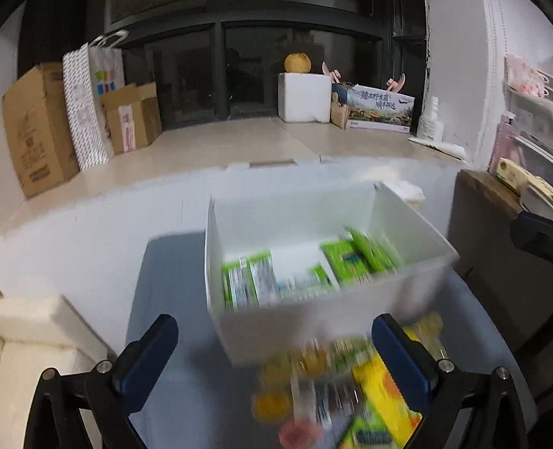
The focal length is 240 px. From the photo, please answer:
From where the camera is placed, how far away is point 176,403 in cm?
19.5

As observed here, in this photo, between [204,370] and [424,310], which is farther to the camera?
[424,310]

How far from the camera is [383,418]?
0.17 metres

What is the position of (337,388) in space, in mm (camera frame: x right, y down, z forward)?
(66, 173, 201)

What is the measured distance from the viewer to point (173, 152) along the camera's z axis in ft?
1.75

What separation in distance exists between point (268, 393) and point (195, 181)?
36.6 cm

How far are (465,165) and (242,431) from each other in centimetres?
83.5

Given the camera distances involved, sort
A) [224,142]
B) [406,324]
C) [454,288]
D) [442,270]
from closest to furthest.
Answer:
[442,270]
[406,324]
[454,288]
[224,142]

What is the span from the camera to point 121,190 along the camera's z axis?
1.260 feet

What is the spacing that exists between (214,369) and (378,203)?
1.206ft

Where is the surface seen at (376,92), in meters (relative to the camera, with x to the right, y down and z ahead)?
(0.340, -0.464, 0.667)

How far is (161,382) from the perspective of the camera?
0.21m

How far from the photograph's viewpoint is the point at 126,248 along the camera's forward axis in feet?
1.48

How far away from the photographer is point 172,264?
1.280ft

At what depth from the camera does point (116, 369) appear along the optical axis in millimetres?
56

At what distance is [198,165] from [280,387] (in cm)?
40.0

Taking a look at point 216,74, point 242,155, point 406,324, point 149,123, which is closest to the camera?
point 406,324

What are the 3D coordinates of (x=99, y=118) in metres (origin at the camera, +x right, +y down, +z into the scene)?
(-0.517, -0.331, 0.496)

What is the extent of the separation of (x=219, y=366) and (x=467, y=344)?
360mm

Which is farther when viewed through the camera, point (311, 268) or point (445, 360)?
point (311, 268)

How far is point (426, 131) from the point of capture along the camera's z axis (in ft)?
2.18

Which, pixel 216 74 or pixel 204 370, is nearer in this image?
pixel 204 370

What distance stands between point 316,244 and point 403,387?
0.36m
